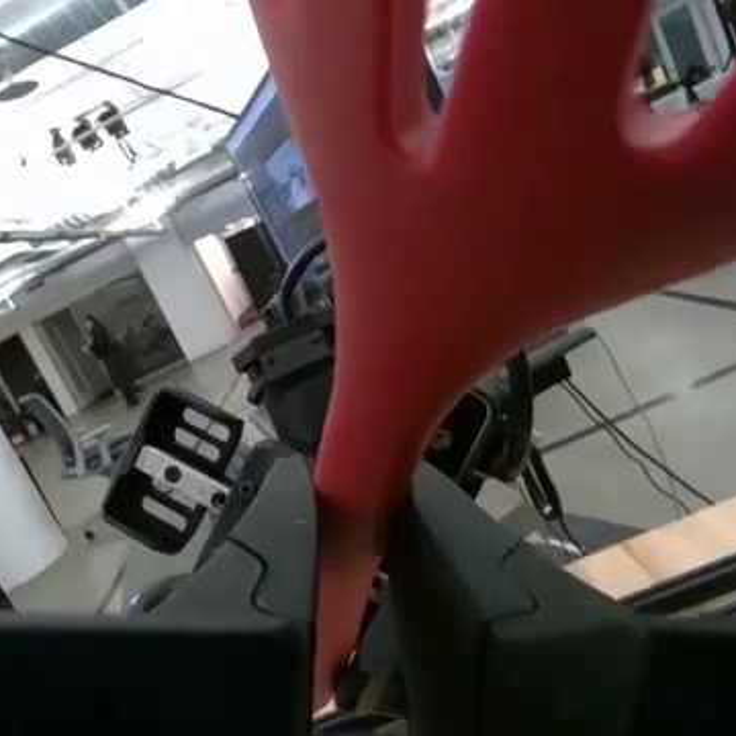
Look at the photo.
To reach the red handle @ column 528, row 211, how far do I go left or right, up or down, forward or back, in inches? Travel 0.5 in to the right, 1.9 in up and 1.1 in back.
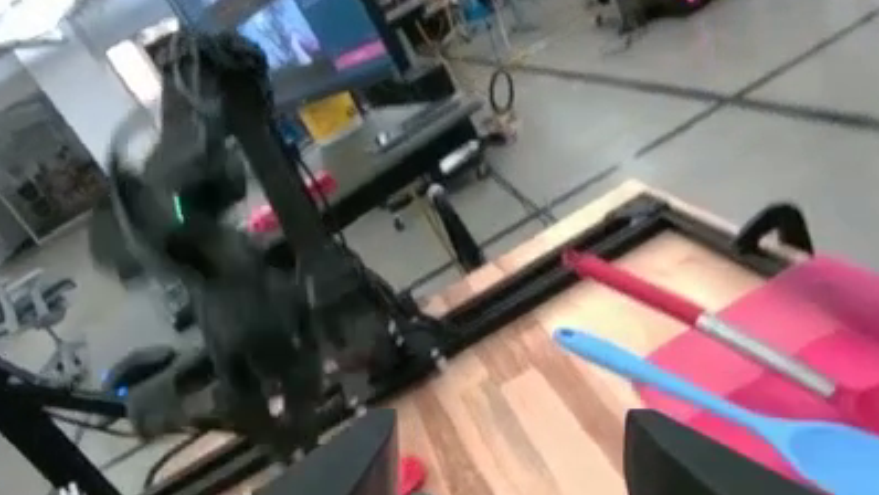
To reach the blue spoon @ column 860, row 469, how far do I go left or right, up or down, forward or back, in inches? Travel 9.7 in to the right, 7.5 in down and 11.2 in forward.
